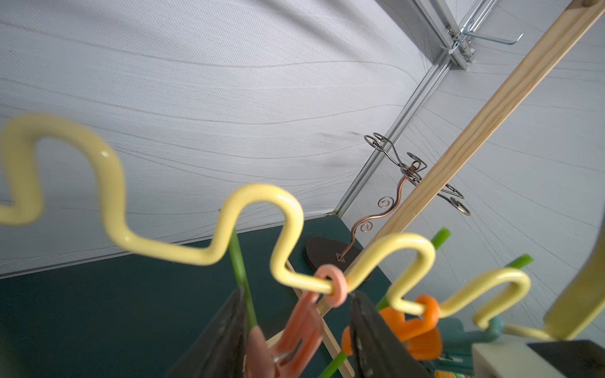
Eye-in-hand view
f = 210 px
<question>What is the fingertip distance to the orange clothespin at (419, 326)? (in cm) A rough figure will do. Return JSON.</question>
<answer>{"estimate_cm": 5}</answer>
